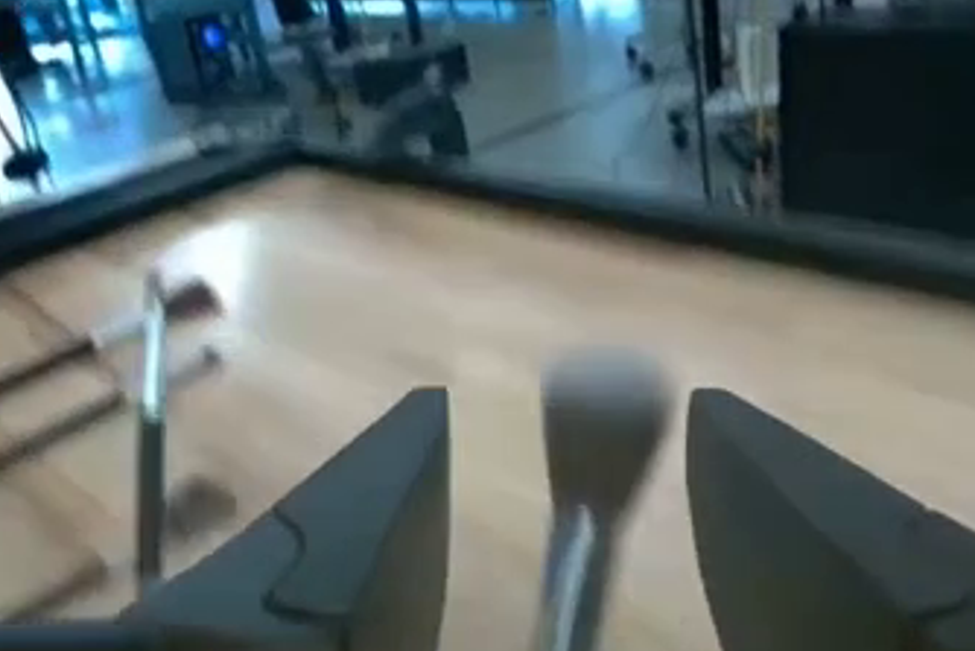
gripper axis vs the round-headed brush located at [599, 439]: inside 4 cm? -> Yes
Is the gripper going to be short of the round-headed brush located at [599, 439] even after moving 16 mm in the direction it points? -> Yes
